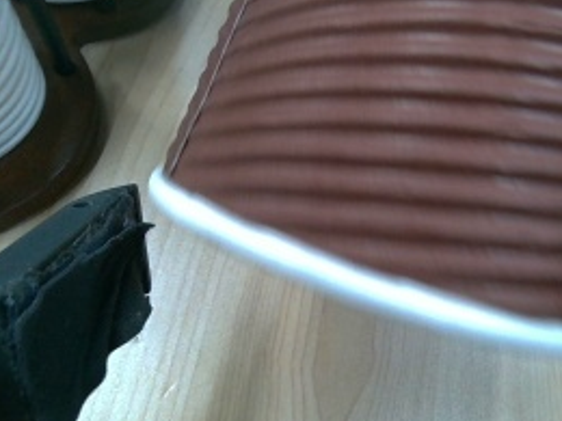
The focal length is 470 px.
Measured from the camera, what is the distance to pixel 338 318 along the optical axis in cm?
18.1

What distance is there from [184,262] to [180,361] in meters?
0.04

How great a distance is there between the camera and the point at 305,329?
0.18 metres

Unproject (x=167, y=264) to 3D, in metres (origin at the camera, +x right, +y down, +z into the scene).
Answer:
(-0.042, 0.020, 0.184)

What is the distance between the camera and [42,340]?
0.222 ft

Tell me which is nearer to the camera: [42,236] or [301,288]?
[42,236]

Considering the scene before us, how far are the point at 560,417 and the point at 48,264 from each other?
0.620 feet

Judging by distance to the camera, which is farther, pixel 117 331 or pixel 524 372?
pixel 524 372

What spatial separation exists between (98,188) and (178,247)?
0.04 meters

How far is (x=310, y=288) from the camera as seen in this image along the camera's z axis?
0.604 ft

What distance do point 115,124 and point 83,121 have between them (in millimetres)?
15

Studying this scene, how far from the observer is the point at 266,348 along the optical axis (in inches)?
6.85

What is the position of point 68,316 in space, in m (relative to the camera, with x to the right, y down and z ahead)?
(-0.031, 0.015, 0.072)

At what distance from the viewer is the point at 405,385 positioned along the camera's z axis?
173 mm

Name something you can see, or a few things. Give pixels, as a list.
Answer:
- cup (435, 141)

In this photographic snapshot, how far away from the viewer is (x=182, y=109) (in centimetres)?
21.4

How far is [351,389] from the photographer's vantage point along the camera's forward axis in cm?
17.0

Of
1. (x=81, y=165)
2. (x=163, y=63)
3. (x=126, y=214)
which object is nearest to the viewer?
(x=126, y=214)
